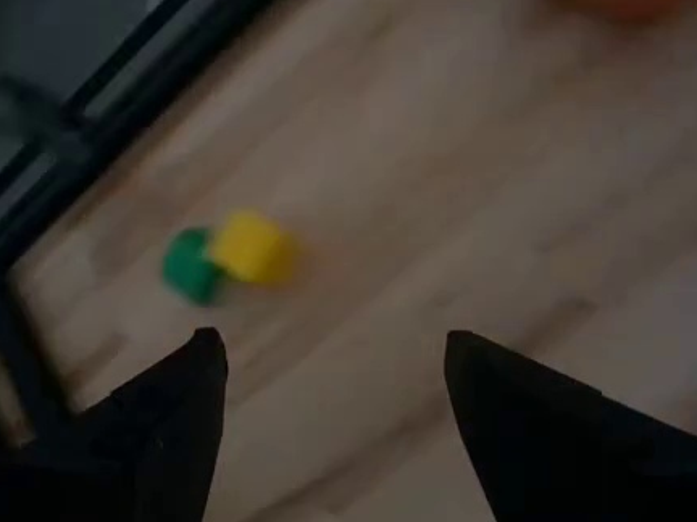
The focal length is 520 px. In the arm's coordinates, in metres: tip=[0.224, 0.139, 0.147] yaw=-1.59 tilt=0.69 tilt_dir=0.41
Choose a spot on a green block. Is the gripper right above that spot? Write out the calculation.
Green block: at (192, 273)
Where the gripper would land: (423, 388)
Gap right in the picture ≈ -0.114 m
Gap up in the picture ≈ 0.061 m
Picture right, in the arm's axes = (cos(yaw), sin(yaw)) = (cos(-1.59), sin(-1.59)) = (-0.019, -1.000)
Picture up, in the arm's axes = (-sin(yaw), cos(yaw)) = (1.000, -0.019)
Move = gap right × picture right + gap up × picture up = -0.114 × (-0.019, -1.000) + 0.061 × (1.000, -0.019) = (0.063, 0.113) m
Goal = tip + move = (0.224, 0.139) + (0.063, 0.113) = (0.287, 0.252) m
Distance to move = √(0.063² + 0.113²) = 0.129 m
Lined up (within 0.02 m)? 0.129 ≥ 0.02, so no
